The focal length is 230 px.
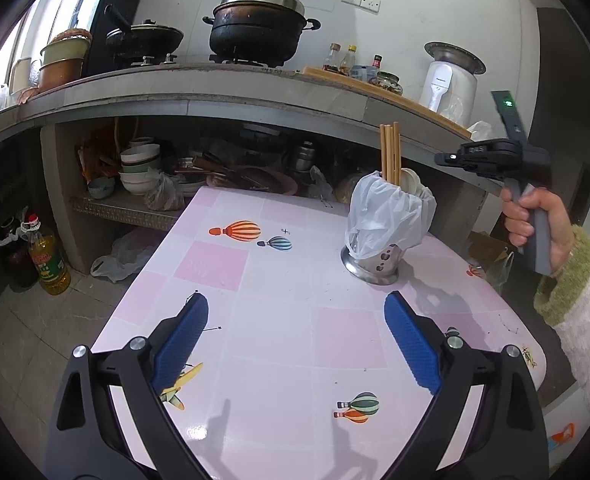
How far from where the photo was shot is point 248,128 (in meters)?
0.795

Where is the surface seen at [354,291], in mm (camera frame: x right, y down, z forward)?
(94, 83, 360)

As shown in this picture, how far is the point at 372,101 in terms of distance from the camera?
0.388 metres

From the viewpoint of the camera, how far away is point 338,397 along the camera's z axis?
209 millimetres

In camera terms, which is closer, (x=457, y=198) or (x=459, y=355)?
(x=459, y=355)

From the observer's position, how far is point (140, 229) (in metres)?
0.940

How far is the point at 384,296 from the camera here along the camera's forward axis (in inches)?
14.29

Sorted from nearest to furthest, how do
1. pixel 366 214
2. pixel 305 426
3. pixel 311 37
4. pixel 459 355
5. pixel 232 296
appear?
pixel 459 355 → pixel 305 426 → pixel 232 296 → pixel 366 214 → pixel 311 37

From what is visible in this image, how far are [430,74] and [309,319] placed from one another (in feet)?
3.155

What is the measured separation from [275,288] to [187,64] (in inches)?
18.11

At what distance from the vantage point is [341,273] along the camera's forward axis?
39.3 cm

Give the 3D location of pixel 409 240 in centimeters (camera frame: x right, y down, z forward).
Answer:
(17.2, 0.2, 32.1)

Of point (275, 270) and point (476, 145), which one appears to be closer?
point (476, 145)

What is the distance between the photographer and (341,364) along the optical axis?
0.246 metres

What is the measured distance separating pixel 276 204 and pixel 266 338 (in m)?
0.329

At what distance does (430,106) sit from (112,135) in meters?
1.292

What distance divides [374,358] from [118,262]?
1.010 m

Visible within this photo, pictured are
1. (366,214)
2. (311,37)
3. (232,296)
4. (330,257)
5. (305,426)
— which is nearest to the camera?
(305,426)

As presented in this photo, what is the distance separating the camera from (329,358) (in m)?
0.252

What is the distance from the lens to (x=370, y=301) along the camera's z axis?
34.6 cm

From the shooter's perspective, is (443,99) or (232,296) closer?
(232,296)

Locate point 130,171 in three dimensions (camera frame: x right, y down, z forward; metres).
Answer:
(-0.540, -0.218, 0.605)

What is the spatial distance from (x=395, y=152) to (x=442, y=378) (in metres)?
0.317
